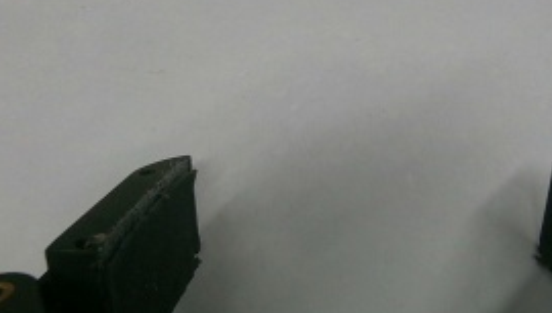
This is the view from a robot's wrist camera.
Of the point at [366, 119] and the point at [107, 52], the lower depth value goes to the point at [366, 119].
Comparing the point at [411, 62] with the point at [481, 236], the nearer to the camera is the point at [481, 236].
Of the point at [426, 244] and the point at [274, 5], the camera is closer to the point at [426, 244].
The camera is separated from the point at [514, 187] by 0.109m.
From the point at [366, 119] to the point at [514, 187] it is 0.043m.
